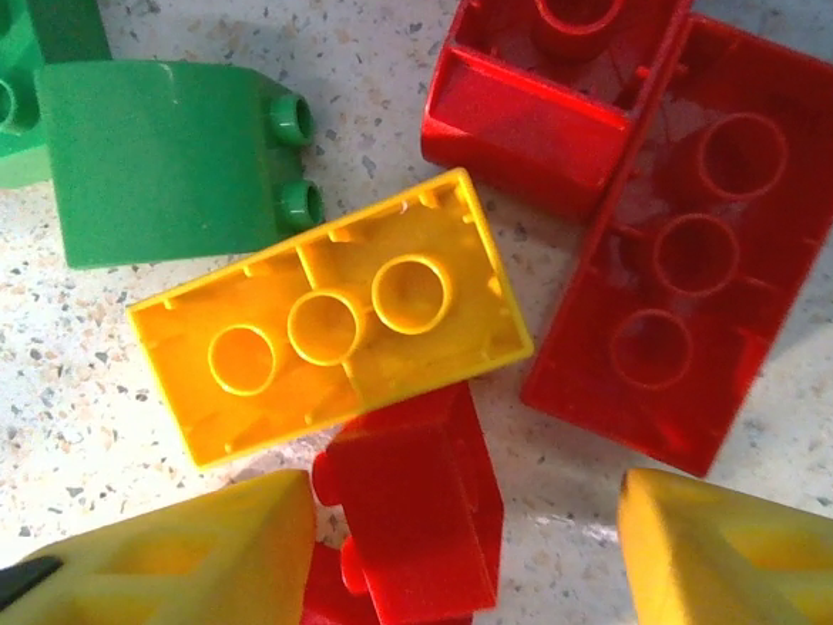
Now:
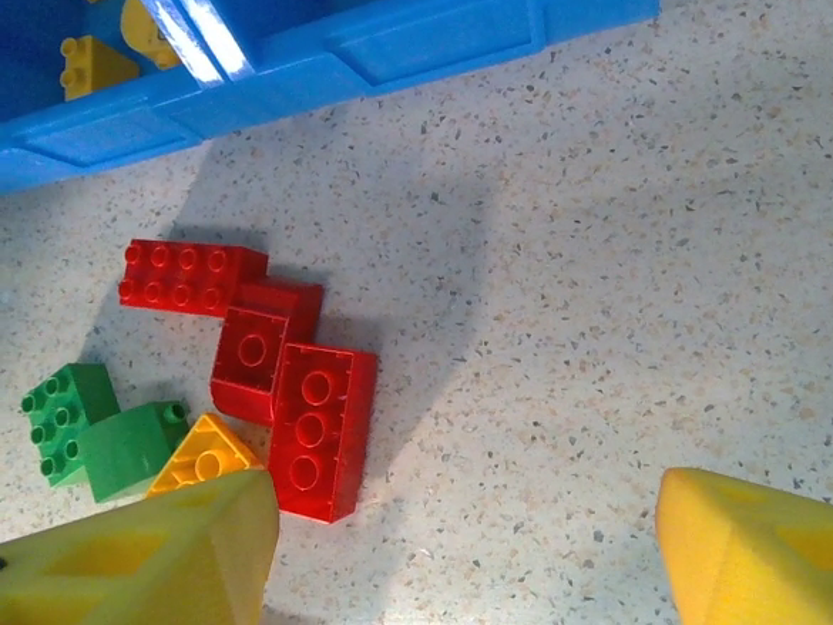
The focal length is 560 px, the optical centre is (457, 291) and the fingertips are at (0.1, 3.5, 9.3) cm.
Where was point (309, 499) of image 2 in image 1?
[653, 413]
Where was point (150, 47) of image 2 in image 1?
out of view
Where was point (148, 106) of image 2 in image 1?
out of view
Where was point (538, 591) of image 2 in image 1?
out of view
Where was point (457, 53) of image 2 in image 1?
out of view
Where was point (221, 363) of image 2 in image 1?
[480, 6]
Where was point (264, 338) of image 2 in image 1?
out of view
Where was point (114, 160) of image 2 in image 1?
out of view
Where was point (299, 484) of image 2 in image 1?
[632, 375]
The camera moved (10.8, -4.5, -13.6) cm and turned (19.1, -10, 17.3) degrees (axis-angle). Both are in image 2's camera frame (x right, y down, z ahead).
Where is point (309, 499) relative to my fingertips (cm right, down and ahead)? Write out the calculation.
Same point in image 1: (653, 413)
Lens distortion: small
With the camera's turn undone = (653, 413) rotated by (-19.1, 10, -17.3) degrees = (872, 552)
Shift in x = 872 - 309 = 563 px
Pixels from centre = 872 - 457 = 415 px
Depth = (focal length * move right - pixels from centre * move ahead) / shift = (560 * 10.8 - 415 * (-13.6)) / 563 = (6048 - (-5644)) / 563 = 11692 / 563 = 20.8 cm
Right of the camera = (x - centre x) * depth / focal length = (309 - 457) * 20.8 / 560 = -5.5 cm
Down from the camera = (y - centre y) * depth / focal length = (499 - 291) * 20.8 / 560 = 7.7 cm
From the fingertips = (right, down, depth) - fingertips = (-5.5, 7.7, 20.8) - (0.1, 3.5, 9.3) = (-5.6, 4.2, 11.5) cm
Between the fingers? no
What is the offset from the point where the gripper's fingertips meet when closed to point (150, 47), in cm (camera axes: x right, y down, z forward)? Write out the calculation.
Same point in image 1: out of view, so can't triangulate
Estimated depth: about 24.9 cm
Right of the camera: about -13.9 cm
Down from the camera: about -11.0 cm
From the fingertips = (right, down, depth) - fingertips = (-13.9, -11.0, 24.9) - (0.1, 3.5, 9.3) = (-14.0, -14.5, 15.6) cm
Between the fingers? no
